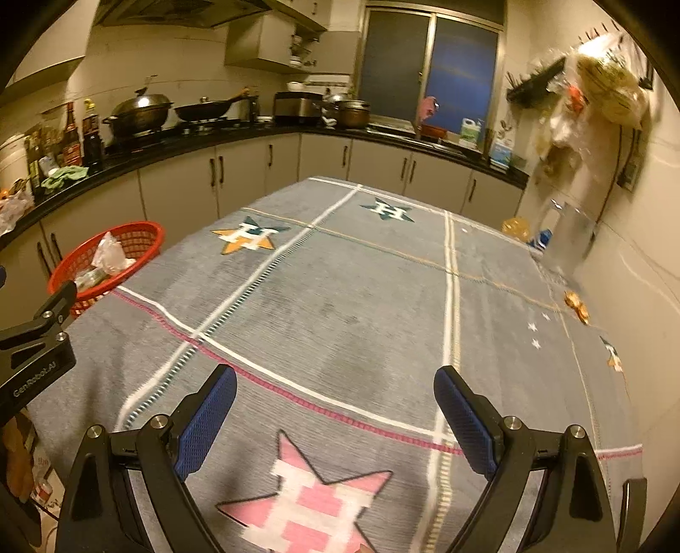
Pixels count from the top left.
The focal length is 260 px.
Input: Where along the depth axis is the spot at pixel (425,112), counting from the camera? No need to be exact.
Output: around 1379 mm
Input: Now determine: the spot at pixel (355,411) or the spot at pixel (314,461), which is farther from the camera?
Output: the spot at pixel (355,411)
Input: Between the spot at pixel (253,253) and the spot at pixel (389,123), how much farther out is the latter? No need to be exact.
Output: around 1410 mm
